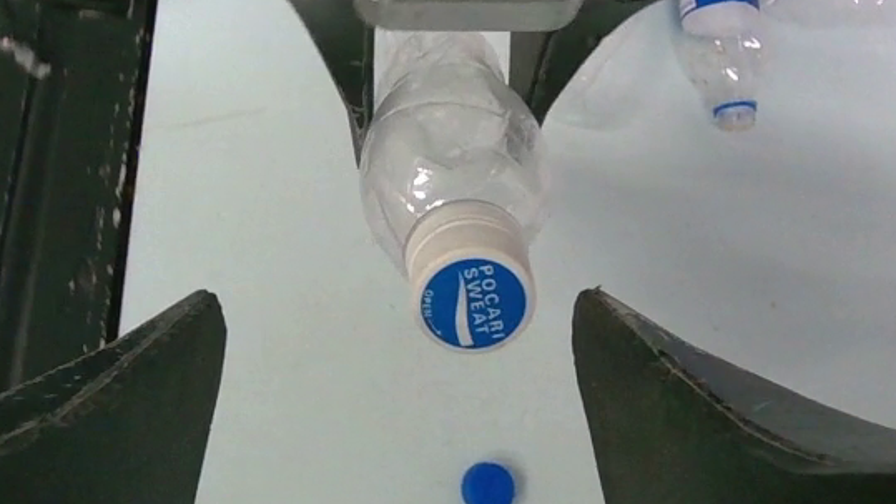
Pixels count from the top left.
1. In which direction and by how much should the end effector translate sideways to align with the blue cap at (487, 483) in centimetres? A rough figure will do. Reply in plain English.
The sideways correction needed to align the end effector with the blue cap at (487, 483) is 5 centimeters to the right.
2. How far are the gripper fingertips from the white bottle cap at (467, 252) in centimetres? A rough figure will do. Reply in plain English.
From the end effector fingertips to the white bottle cap at (467, 252) it is 3 centimeters.
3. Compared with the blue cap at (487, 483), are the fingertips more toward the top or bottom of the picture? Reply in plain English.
The fingertips are closer to the top edge than the blue cap at (487, 483).
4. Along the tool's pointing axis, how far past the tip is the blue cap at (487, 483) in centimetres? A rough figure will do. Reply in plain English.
The forward offset of the blue cap at (487, 483) from the gripper's fingertips along the tool axis is 7 centimeters.
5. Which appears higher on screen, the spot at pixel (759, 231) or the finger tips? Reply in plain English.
In the picture, the spot at pixel (759, 231) appears higher than the finger tips.
